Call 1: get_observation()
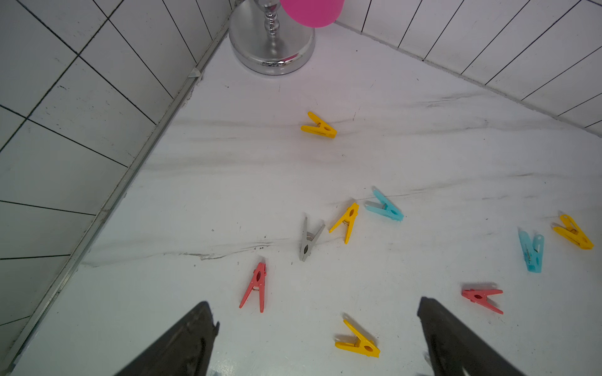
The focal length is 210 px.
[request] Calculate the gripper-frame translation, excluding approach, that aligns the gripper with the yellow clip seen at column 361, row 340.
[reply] 2.6 inches to the right / 7.6 inches down
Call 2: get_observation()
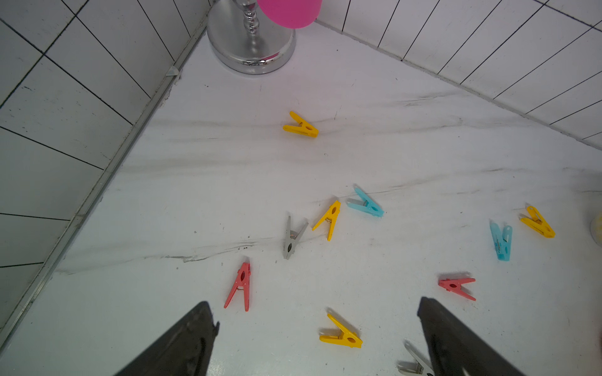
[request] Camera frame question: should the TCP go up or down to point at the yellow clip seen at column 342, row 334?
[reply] down
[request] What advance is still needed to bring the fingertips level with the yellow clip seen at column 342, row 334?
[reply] 4.2 inches
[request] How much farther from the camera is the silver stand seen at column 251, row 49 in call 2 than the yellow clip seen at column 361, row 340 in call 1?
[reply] 3.3 inches
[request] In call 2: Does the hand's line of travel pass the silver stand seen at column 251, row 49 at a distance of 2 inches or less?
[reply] no
